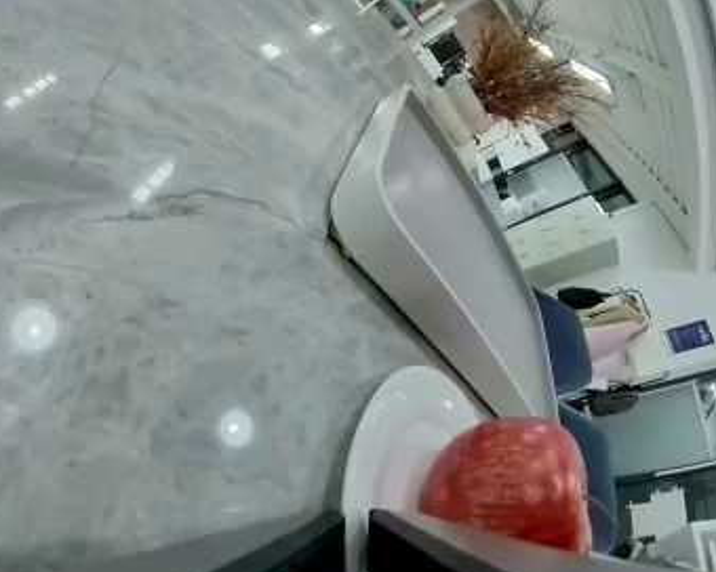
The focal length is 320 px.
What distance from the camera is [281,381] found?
0.319ft

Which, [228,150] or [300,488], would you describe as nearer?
[300,488]

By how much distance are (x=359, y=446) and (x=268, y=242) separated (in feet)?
0.270

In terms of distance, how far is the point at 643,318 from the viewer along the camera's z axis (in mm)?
2086

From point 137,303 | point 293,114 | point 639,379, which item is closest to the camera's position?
point 137,303

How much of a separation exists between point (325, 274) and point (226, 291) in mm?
47

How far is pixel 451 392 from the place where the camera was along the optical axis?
0.486 feet

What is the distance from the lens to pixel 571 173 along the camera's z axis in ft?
10.904

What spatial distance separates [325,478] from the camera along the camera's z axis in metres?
0.096

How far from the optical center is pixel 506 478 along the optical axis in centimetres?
10.3

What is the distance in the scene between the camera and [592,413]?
6.887 ft

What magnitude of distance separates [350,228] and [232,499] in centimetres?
11.2

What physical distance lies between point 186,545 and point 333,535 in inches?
1.78

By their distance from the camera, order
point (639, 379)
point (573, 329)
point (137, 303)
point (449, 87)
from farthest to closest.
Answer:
1. point (639, 379)
2. point (573, 329)
3. point (449, 87)
4. point (137, 303)

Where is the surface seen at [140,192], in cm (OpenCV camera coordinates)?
(-6.4, -3.1, 8.6)

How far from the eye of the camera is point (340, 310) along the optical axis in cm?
13.2

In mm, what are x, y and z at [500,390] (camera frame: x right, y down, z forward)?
(93, 65, 188)

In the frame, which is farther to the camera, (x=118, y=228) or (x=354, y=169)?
(x=354, y=169)

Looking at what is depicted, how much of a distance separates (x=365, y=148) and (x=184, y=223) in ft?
0.351

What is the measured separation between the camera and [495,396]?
19.1 cm

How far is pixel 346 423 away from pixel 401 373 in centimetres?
3.5

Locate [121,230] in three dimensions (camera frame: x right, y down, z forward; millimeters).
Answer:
(-64, -18, 77)

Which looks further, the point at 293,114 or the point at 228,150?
the point at 293,114
